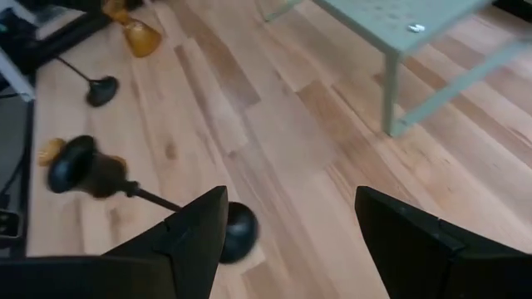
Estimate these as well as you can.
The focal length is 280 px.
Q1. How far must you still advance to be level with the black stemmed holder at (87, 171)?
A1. 3.0 cm

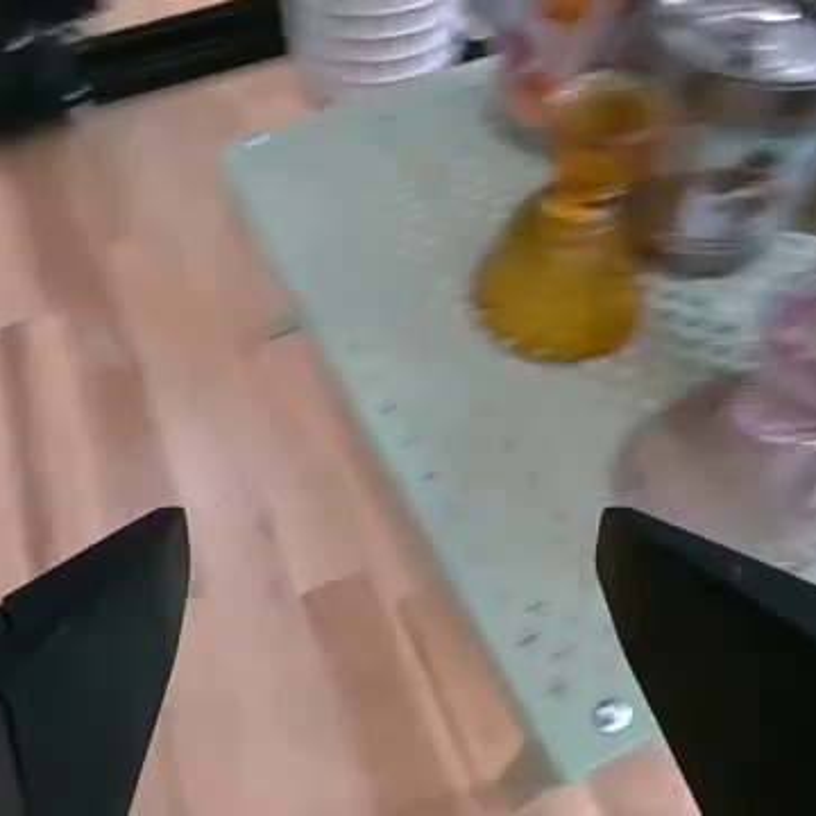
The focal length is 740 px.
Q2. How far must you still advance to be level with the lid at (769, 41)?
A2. 18.8 cm

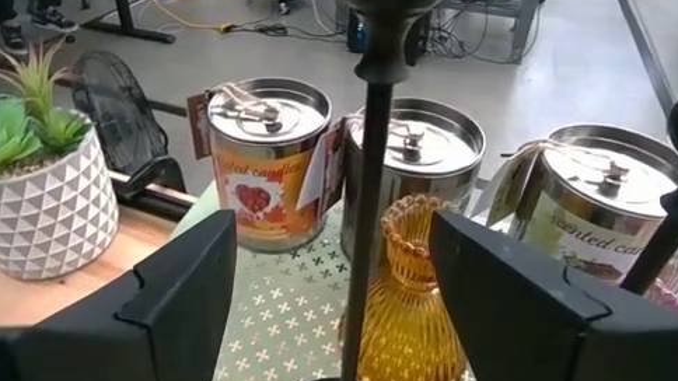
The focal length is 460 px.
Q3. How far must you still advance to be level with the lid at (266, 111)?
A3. 17.6 cm

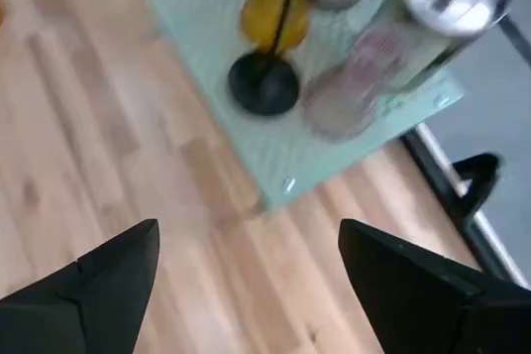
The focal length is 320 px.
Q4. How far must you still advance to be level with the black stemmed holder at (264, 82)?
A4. 20.8 cm

